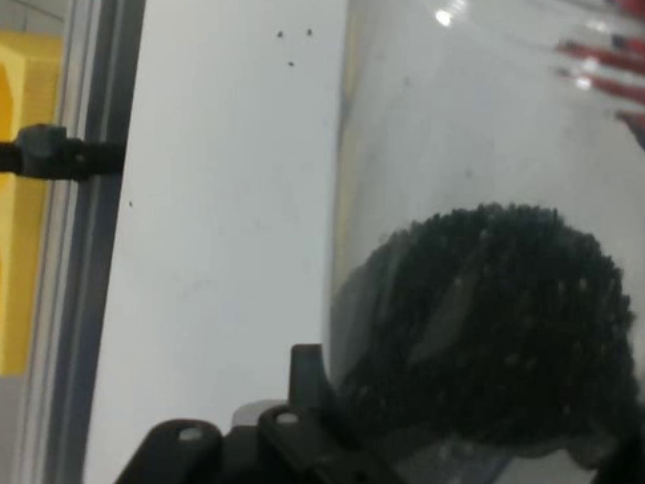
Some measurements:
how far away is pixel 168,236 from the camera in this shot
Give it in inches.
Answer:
19.9
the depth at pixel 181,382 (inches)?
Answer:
20.0
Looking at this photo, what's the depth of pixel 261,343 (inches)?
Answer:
17.5
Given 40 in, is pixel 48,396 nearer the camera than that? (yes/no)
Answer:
Yes
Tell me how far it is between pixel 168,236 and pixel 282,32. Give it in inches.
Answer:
6.2
